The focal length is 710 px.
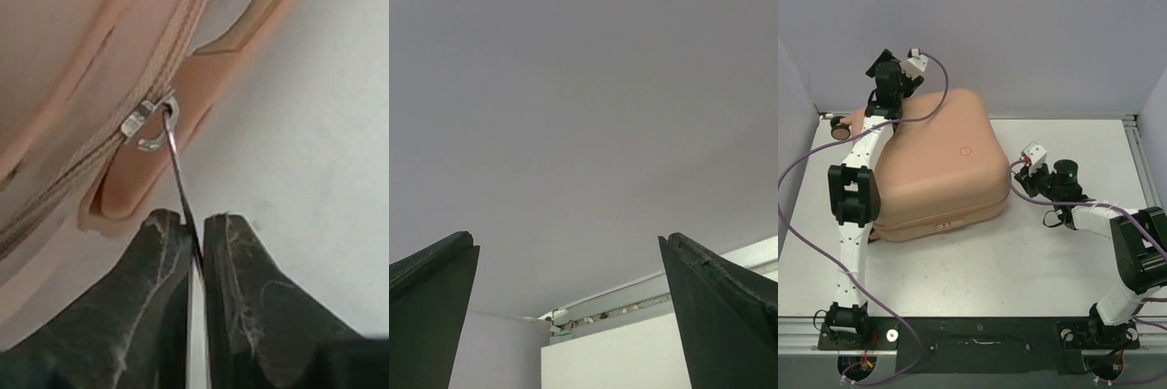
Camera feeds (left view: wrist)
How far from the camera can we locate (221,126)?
0.264 m

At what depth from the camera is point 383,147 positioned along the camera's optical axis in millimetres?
269

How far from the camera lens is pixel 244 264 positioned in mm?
110

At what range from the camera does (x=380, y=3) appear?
290mm

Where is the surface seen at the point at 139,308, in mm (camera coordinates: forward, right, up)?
(94, -7, -15)

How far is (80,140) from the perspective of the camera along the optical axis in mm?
104

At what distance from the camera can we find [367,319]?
248 mm

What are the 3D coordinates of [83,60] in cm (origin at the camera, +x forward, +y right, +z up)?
(9.7, -1.5, 1.8)

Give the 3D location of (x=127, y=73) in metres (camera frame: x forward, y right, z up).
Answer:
(0.102, -0.010, 0.018)

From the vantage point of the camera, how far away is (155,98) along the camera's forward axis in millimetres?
110

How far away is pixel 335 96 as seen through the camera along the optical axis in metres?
0.274

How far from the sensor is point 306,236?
254 millimetres
